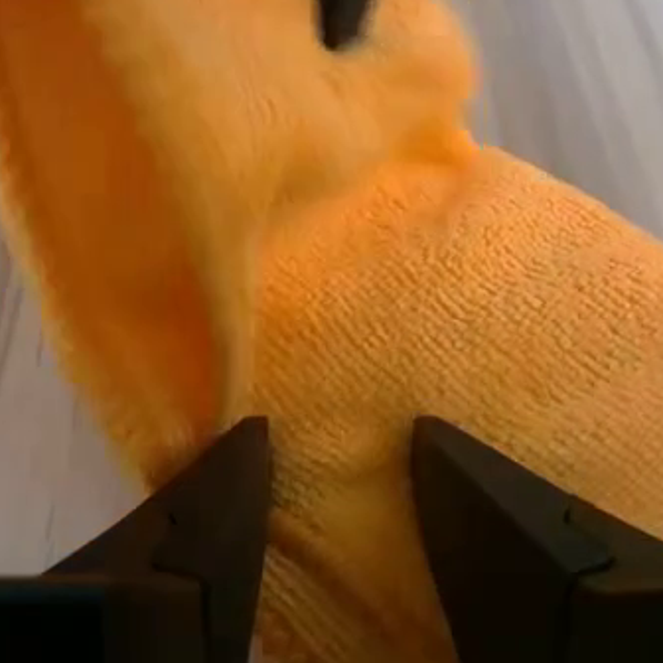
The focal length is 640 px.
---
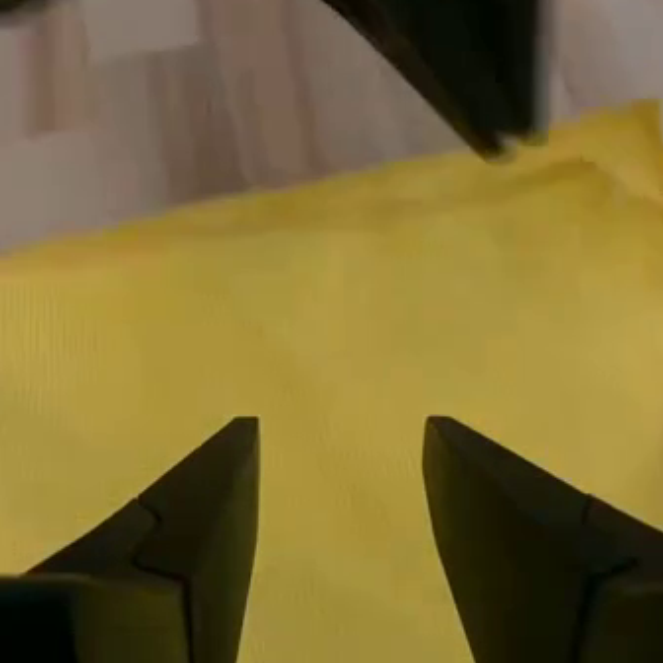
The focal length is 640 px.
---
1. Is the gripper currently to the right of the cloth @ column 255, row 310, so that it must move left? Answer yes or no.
yes
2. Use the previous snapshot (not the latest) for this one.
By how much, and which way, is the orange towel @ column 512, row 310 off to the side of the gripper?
3.0 cm right
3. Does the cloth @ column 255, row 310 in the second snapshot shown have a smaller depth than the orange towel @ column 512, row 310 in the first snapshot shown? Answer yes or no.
no
